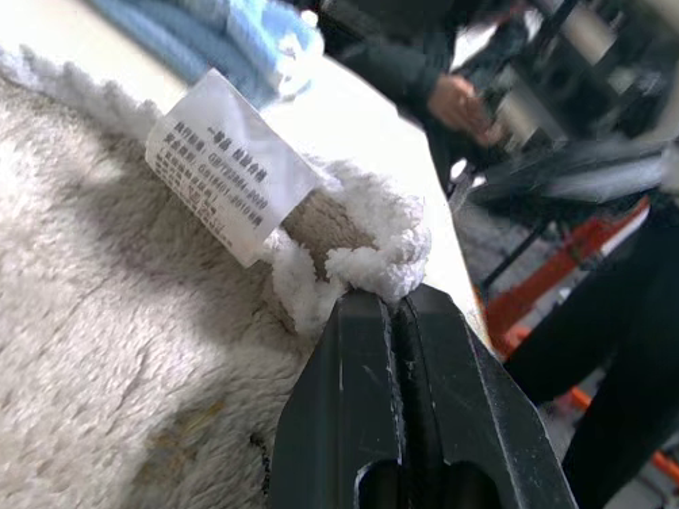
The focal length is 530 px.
Compared with panning right, does panning the camera left carry more or less chance of the white care tag at [226, 164] blocking the middle of the view? more
Cropping away the half of the image without the white care tag at [226, 164], which half would be kept, right or left? left
